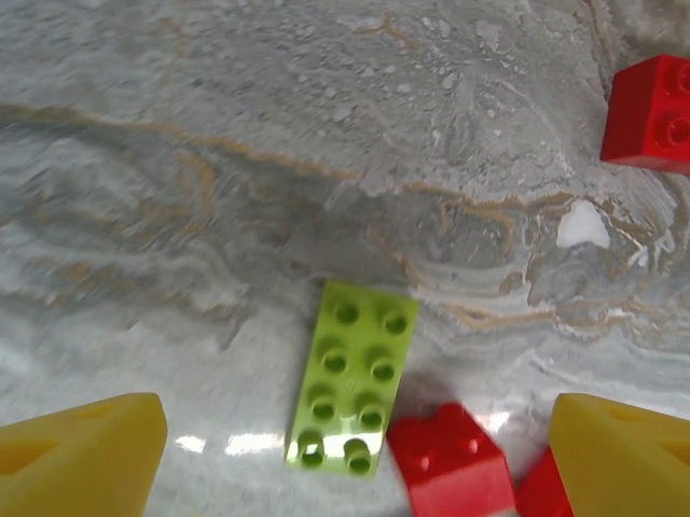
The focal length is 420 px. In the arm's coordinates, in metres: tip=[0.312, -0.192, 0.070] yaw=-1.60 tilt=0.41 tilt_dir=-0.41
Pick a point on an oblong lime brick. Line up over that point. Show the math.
Oblong lime brick: at (353, 377)
Going straight down, the gripper lands at: (335, 359)
Error right in the picture ≈ 0.006 m
Error up in the picture ≈ -0.007 m
Picture right, in the arm's axes = (cos(yaw), sin(yaw)) = (cos(-1.60), sin(-1.60)) = (-0.029, -1.000)
Picture up, in the arm's axes = (-sin(yaw), cos(yaw)) = (1.000, -0.029)
Move = error right * picture right + error up * picture up = 0.006 * (-0.029, -1.000) + (-0.007) * (1.000, -0.029) = (-0.007, -0.006) m
New position = tip + move = (0.312, -0.192) + (-0.007, -0.006) = (0.305, -0.198) m
Distance to move = sqrt((-0.007)^2 + (-0.006)^2) = 0.009 m
Lined up before the move (within 0.02 m)? 0.009 < 0.02, so yes
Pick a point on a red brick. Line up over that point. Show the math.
Red brick: at (447, 462)
Going straight down, the gripper lands at: (335, 359)
Error right in the picture ≈ 0.033 m
Error up in the picture ≈ -0.029 m
Picture right, in the arm's axes = (cos(yaw), sin(yaw)) = (cos(-1.60), sin(-1.60)) = (-0.029, -1.000)
Picture up, in the arm's axes = (-sin(yaw), cos(yaw)) = (1.000, -0.029)
Move = error right * picture right + error up * picture up = 0.033 * (-0.029, -1.000) + (-0.029) * (1.000, -0.029) = (-0.030, -0.032) m
New position = tip + move = (0.312, -0.192) + (-0.030, -0.032) = (0.282, -0.224) m
Distance to move = sqrt((-0.030)^2 + (-0.032)^2) = 0.044 m
Lined up before the move (within 0.02 m)? 0.044 >= 0.02, so no
